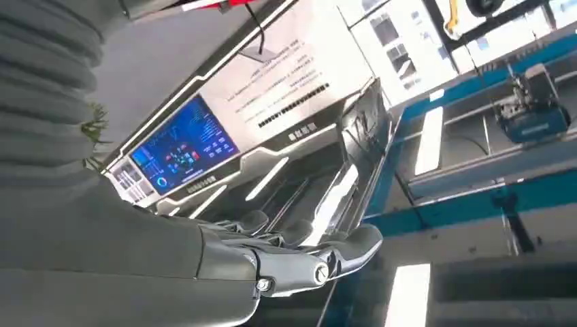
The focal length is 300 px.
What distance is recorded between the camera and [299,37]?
5158 mm

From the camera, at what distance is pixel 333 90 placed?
5.41 metres

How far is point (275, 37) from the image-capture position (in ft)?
17.31
